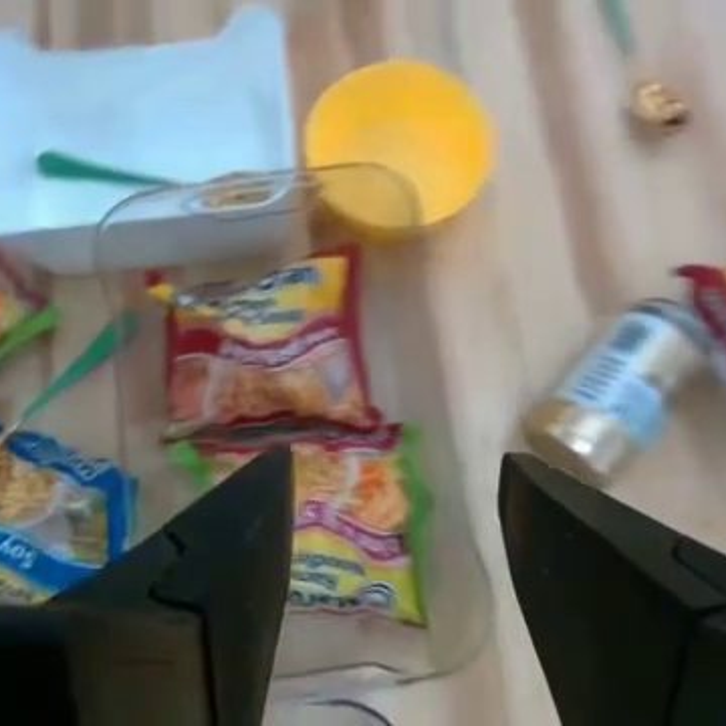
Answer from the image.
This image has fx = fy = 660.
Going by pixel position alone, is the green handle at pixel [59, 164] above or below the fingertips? above
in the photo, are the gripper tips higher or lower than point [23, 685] higher
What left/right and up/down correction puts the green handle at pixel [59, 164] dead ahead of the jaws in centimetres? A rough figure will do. 21 centimeters to the left / 3 centimeters up
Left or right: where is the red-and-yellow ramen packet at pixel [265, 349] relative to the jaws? left
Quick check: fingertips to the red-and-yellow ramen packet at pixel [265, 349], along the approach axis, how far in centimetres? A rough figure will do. 25 centimeters
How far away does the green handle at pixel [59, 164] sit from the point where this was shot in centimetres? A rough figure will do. 46 centimeters
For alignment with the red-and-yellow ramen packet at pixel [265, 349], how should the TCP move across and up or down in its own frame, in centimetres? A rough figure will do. 5 centimeters to the left / 6 centimeters down
